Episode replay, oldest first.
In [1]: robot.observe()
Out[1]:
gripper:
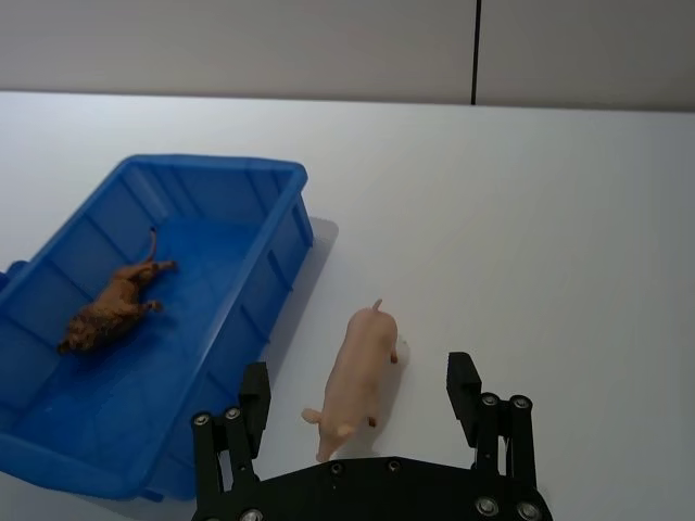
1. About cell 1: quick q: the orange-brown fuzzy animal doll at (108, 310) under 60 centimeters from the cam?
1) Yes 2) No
1
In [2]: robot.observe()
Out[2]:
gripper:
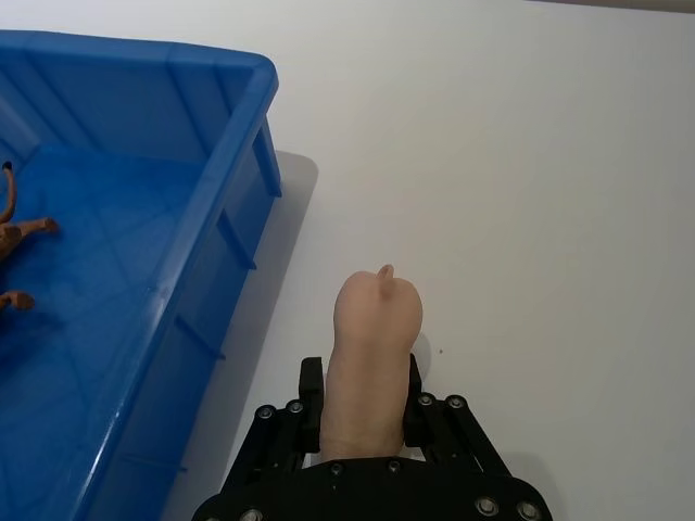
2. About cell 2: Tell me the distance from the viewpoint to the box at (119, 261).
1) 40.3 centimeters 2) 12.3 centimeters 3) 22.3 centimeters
3
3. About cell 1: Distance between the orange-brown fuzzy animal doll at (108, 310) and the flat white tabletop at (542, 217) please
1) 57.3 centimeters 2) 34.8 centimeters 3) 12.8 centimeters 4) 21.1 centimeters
2
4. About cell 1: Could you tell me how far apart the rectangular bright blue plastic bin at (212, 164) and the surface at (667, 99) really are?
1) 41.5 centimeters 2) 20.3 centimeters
1
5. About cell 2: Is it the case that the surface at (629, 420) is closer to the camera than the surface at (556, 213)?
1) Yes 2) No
1
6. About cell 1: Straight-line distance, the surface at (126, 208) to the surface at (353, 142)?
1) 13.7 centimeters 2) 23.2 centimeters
2
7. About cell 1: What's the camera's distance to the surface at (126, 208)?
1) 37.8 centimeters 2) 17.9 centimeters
1
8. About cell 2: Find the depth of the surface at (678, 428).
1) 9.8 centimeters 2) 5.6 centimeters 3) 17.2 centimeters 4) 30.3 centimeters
3
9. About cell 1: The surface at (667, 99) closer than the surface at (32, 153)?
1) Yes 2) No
1
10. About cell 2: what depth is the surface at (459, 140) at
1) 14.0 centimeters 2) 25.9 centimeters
2
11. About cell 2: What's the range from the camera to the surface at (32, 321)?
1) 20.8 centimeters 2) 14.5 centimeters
1
